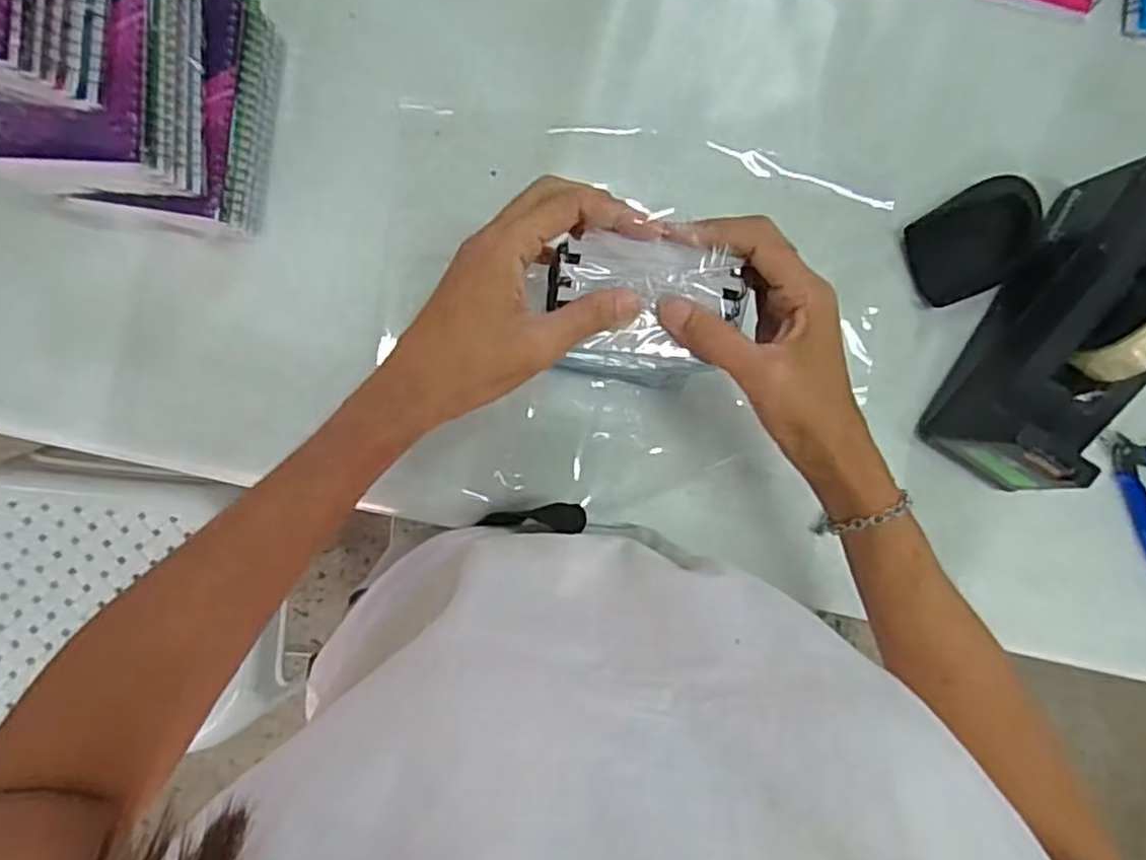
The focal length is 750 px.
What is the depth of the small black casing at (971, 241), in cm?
49.3
